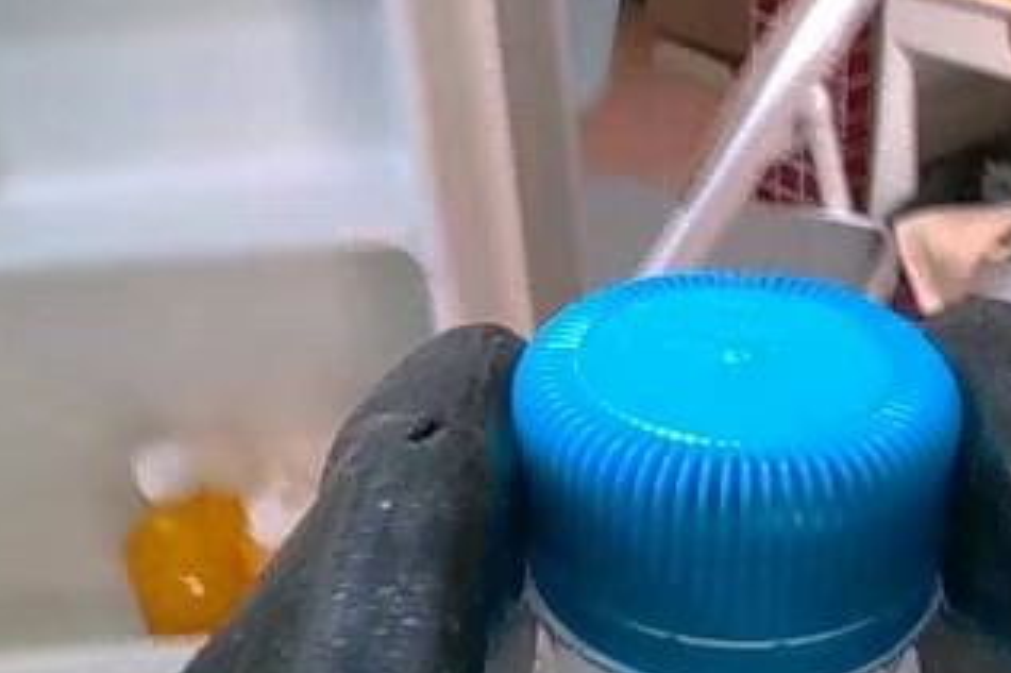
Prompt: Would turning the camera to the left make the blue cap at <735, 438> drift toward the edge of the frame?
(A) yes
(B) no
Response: (A)

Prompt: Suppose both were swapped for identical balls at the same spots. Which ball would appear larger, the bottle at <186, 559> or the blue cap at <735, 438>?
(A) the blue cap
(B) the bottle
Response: (A)

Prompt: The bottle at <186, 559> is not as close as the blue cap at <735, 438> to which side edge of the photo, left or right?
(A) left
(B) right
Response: (B)

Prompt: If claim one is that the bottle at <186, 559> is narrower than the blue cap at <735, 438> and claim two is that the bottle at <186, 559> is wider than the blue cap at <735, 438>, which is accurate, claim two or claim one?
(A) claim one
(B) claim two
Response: (B)

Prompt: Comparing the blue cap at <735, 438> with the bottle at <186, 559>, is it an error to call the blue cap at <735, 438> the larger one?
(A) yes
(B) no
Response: (A)

